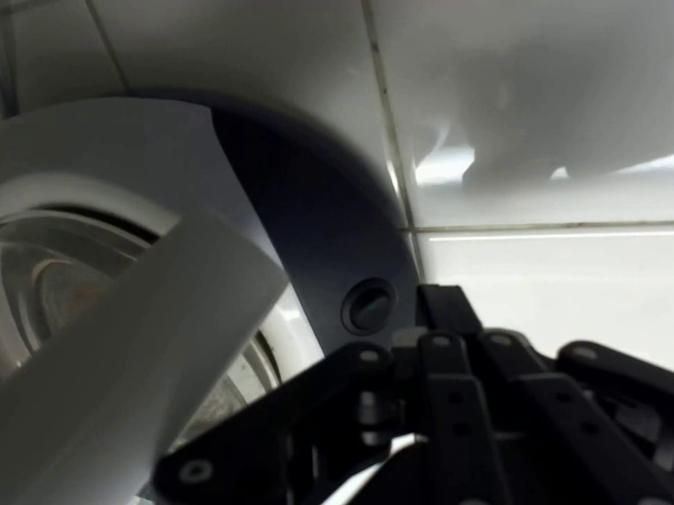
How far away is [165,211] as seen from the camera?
0.172 metres

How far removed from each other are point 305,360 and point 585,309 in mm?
111

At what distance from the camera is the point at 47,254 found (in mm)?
204

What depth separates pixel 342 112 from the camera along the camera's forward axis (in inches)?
7.47

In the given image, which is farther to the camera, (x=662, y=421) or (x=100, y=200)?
(x=100, y=200)

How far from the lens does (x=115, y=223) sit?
0.183 meters

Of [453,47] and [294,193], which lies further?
[294,193]

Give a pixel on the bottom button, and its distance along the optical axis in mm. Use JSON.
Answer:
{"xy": [369, 307], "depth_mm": 198}

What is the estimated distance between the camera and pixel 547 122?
16.4 centimetres

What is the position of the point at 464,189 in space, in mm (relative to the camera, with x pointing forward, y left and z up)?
(189, -47, 23)

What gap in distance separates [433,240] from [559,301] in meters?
0.055

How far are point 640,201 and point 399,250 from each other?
84 millimetres

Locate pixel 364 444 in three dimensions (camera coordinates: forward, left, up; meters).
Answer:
(0.122, -0.007, -0.046)

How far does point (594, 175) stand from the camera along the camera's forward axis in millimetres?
169

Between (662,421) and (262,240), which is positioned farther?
(262,240)

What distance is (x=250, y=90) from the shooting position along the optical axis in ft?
0.653

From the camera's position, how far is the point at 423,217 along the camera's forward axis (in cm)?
20.3
